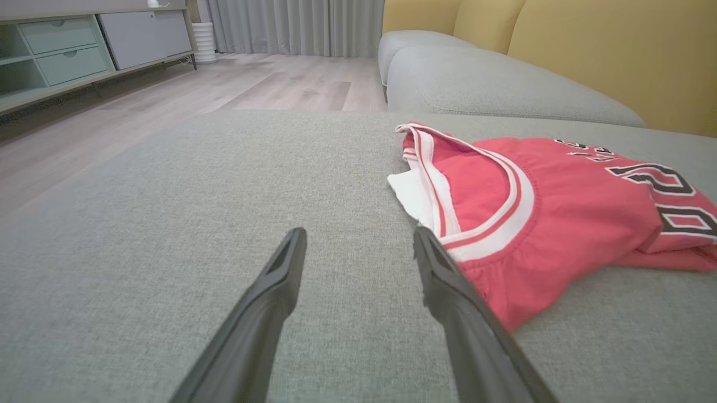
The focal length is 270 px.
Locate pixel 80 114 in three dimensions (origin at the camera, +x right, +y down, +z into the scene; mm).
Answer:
(-1568, -563, 1474)

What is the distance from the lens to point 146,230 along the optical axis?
0.199 m

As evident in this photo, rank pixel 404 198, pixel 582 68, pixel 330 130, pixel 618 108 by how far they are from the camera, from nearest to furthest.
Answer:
1. pixel 404 198
2. pixel 330 130
3. pixel 618 108
4. pixel 582 68

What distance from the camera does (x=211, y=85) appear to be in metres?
2.029

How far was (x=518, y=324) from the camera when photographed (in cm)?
14.6

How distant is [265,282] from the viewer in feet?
0.254

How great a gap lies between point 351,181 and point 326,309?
122mm

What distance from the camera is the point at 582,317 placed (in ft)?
0.501

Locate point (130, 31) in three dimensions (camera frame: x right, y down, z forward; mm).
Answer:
(-1508, -1211, 1726)

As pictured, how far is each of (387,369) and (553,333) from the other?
0.093 meters

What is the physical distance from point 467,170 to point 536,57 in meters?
1.330

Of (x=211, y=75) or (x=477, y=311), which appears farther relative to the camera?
(x=211, y=75)

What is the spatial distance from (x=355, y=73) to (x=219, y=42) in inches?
79.77

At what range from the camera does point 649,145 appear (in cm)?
33.0

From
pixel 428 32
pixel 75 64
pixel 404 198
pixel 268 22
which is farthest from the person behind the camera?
pixel 268 22

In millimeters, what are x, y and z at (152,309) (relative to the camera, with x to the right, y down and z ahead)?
(-118, 55, 154)

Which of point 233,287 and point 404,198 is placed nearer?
point 233,287

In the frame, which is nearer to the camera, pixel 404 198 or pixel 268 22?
pixel 404 198

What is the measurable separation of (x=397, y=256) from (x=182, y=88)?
93.59 inches

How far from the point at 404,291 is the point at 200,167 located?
233 mm

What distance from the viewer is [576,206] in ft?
0.563

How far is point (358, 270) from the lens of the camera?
0.570ft

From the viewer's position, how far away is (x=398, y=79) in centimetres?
110.2
